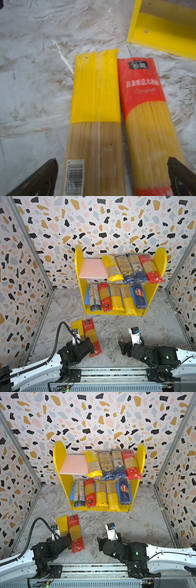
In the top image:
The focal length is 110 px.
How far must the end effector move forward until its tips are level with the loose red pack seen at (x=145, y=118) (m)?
Moving straight along its axis, the tool tip reaches the level of the loose red pack seen at (x=145, y=118) after 0.083 m.
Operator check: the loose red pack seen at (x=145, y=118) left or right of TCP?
The side of the gripper that the loose red pack seen at (x=145, y=118) is on is the right.
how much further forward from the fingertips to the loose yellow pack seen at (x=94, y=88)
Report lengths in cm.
The axial distance from the jaws to the loose yellow pack seen at (x=94, y=88) is 11.6 cm.
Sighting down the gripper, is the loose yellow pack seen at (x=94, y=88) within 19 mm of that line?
no
